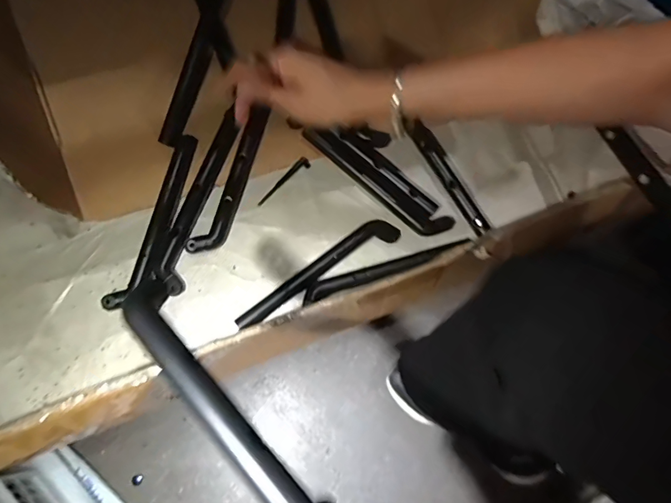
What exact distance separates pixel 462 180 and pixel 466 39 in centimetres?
20.0

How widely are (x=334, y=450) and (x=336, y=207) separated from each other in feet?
1.215

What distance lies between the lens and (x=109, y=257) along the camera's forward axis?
58.0 cm

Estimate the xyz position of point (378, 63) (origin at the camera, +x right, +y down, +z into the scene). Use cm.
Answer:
(6.6, -28.9, 67.9)

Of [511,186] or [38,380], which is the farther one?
[511,186]

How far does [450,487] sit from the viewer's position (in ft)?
2.155

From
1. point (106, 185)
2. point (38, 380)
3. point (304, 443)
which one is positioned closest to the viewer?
point (38, 380)

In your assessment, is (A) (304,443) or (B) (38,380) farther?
(A) (304,443)

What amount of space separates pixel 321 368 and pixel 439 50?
0.519 metres

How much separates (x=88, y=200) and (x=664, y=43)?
629 mm

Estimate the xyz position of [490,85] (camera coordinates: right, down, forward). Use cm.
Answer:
(11.5, -12.4, 33.0)

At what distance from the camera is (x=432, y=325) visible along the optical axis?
73.1 centimetres

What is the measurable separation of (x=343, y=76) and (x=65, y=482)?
673 mm

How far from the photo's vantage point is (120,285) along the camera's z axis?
0.582 metres

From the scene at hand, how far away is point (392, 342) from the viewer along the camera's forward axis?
0.724m

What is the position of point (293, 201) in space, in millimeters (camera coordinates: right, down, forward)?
(-60, -70, 626)

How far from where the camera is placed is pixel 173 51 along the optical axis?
658 mm

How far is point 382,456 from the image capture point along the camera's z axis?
675 mm

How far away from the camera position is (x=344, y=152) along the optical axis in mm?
623

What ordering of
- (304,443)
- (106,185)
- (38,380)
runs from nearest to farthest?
(38,380), (106,185), (304,443)

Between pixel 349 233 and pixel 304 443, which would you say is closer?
pixel 349 233

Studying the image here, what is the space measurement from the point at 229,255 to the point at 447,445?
1.421ft

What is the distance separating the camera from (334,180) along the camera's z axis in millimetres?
637
